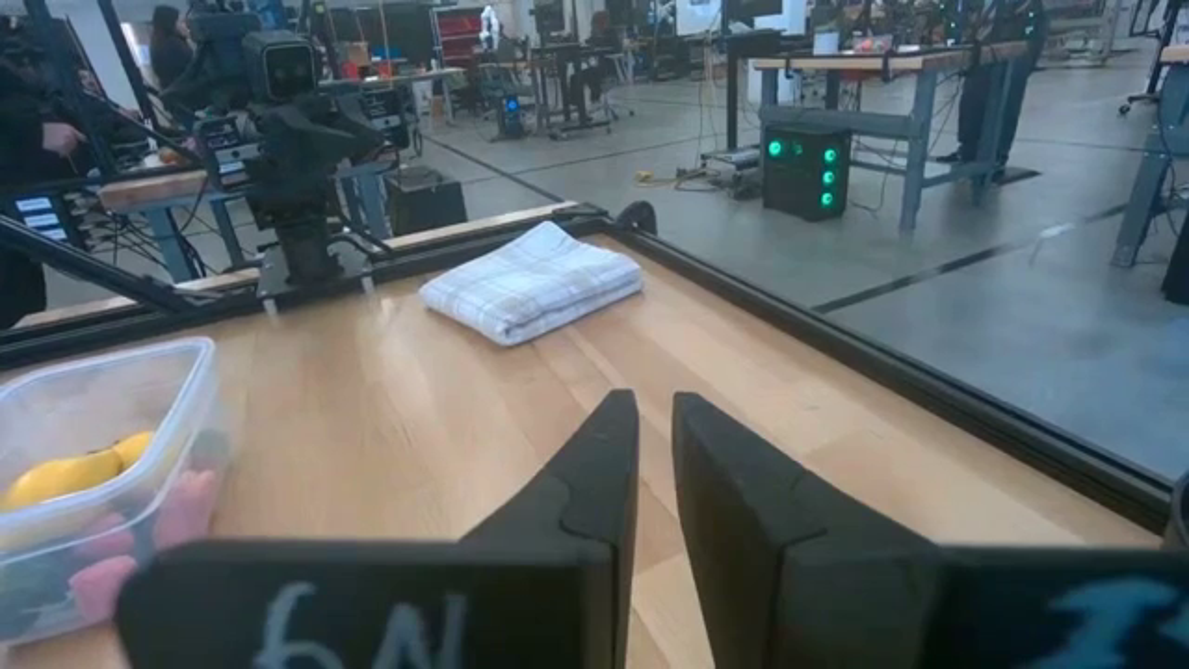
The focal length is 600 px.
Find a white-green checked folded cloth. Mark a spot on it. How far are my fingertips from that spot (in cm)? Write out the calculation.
Where the fingertips would meet: pixel (653, 436), depth ≈ 10.9 cm
White-green checked folded cloth: pixel (534, 279), depth ≈ 54.8 cm
Ahead = object depth - fingertip depth = 54.8 - 10.9 = 43.9 cm
Right of the fingertips ≈ -6.6 cm
Down from the fingertips ≈ -6.7 cm
Total distance = sqrt(ahead^2 + right^2 + down^2) = sqrt(43.9^2 + (-6.6)^2 + (-6.7)^2) = 44.9 cm
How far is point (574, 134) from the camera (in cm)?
513.9
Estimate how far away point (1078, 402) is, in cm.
174.7
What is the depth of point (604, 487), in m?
0.07
